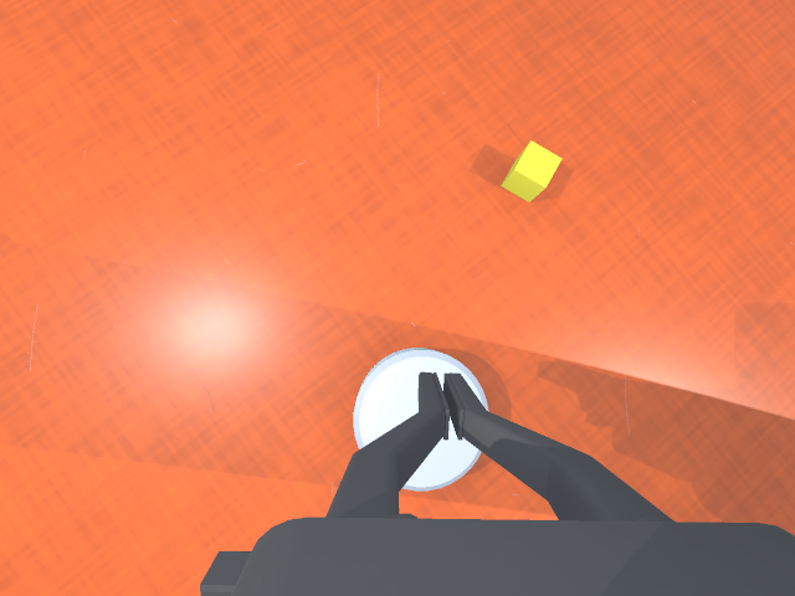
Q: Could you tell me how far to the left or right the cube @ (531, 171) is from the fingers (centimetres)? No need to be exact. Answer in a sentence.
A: The horizontal offset in the image from the tool tip to the cube @ (531, 171) is 8 centimetres to the right.
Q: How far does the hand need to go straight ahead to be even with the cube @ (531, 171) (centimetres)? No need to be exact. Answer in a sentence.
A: Counting only the direction the gripper points, the cube @ (531, 171) is ahead of the jaw tips by 12 centimetres.
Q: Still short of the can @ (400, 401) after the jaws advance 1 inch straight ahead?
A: yes
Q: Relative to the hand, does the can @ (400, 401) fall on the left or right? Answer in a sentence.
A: Measured against the claw, the can @ (400, 401) lies left.
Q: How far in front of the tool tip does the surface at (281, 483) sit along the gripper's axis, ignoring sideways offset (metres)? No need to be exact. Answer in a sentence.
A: Only counting the approach direction, the surface at (281, 483) is forward of the fingertip plane by 0.08 metres.
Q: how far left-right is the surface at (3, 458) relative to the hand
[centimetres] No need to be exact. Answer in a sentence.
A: The lateral move that lines the hand up with the surface at (3, 458) is 28 centimetres to the left.
